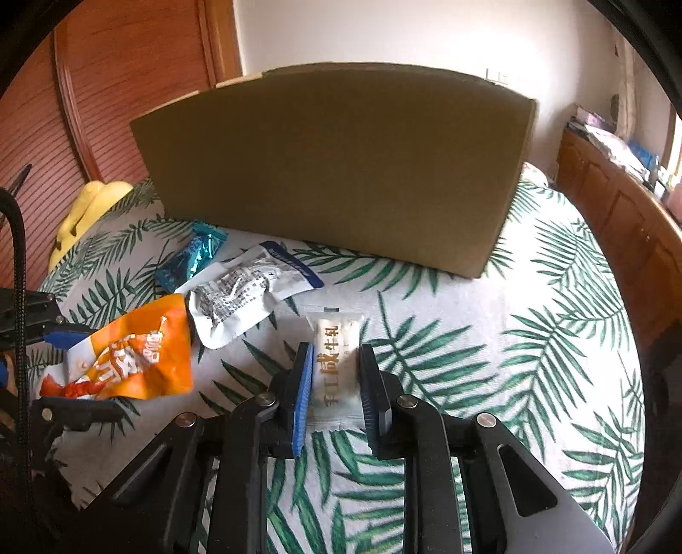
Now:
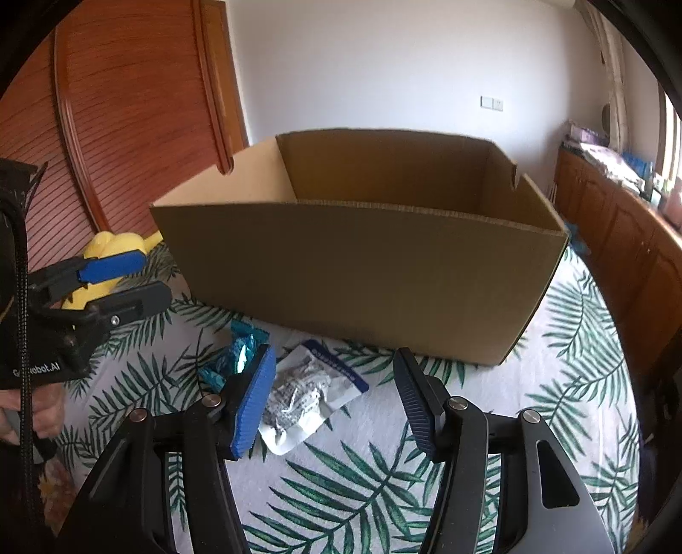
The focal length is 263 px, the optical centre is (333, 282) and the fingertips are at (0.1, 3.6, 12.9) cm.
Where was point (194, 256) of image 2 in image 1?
[168, 162]
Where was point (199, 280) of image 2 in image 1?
[170, 189]
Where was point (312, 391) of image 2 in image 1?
[257, 279]
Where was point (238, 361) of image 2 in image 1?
[192, 258]
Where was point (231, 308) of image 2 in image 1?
[199, 219]
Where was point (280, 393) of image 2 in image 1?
[223, 282]
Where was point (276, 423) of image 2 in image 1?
[214, 313]
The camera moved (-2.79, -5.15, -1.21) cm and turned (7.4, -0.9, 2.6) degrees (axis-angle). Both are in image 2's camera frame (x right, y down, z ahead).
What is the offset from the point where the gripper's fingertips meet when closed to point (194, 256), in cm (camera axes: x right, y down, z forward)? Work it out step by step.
Same point in image 1: (168, 162)
Lens distortion: too large to triangulate
Depth: about 20.1 cm
Right of the camera: about -11.9 cm
Down from the camera: about -2.2 cm
From the fingertips = (right, down, depth) - fingertips = (-11.9, -2.2, 20.1) - (0.1, 3.6, 12.9) = (-12.0, -5.8, 7.2) cm
Would the fingertips close on that exact spot? no
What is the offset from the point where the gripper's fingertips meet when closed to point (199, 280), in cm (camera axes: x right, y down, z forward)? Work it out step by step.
Same point in image 1: (170, 189)
Lens distortion: too large to triangulate
Depth: about 22.7 cm
Right of the camera: about -12.8 cm
Down from the camera: about -0.2 cm
From the fingertips = (right, down, depth) - fingertips = (-12.8, -0.2, 22.7) - (0.1, 3.6, 12.9) = (-12.9, -3.8, 9.8) cm
Would the fingertips close on that exact spot? no
